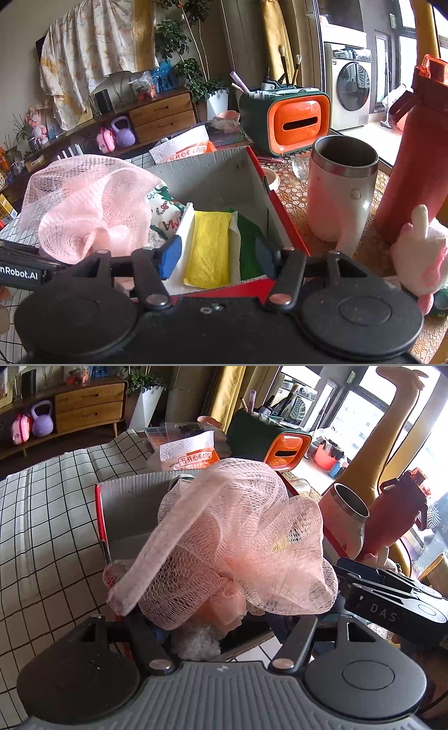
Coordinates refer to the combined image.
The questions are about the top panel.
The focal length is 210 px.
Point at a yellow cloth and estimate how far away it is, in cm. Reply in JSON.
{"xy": [208, 249], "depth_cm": 20.4}
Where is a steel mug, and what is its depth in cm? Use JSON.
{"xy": [341, 190], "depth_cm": 19.3}
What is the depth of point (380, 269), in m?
0.21
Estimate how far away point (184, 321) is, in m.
0.05
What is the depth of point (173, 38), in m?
1.26
